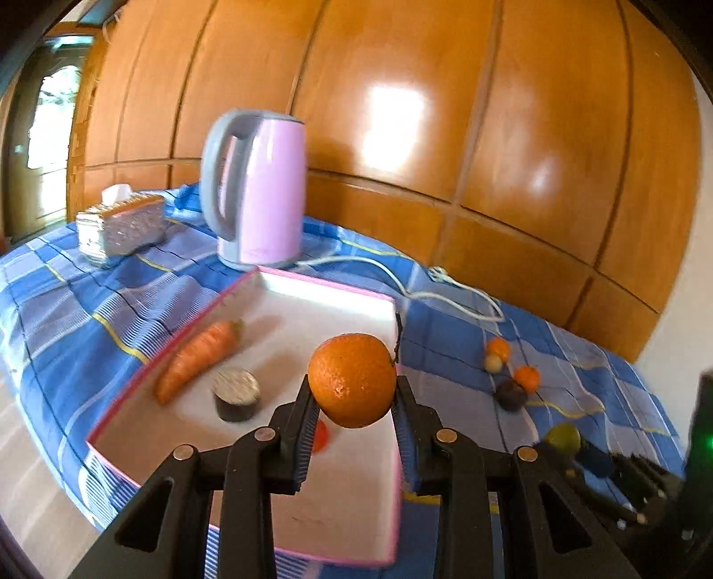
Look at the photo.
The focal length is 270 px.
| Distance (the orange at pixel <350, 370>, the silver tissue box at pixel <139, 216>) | 0.498 meters. |
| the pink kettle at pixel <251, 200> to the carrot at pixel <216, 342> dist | 0.225 meters. |
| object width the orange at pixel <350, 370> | 0.034 meters. |
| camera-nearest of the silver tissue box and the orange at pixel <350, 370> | The orange. |
